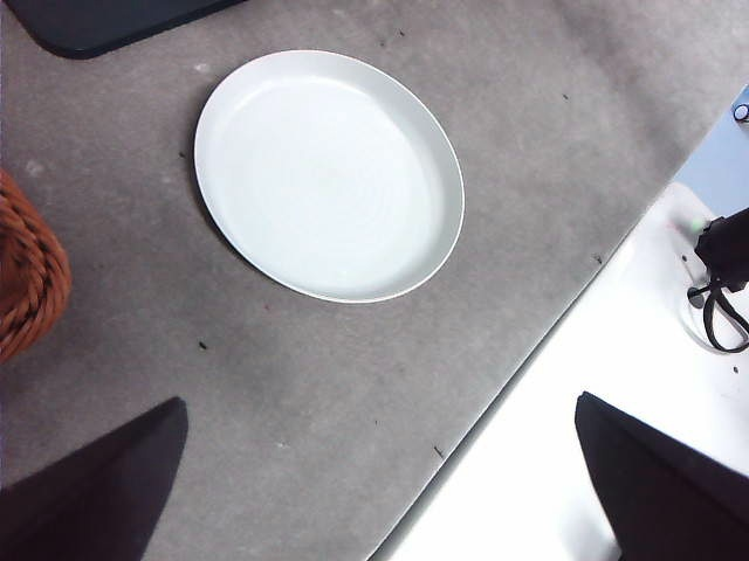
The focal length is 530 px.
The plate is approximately 18.9 centimeters in width.
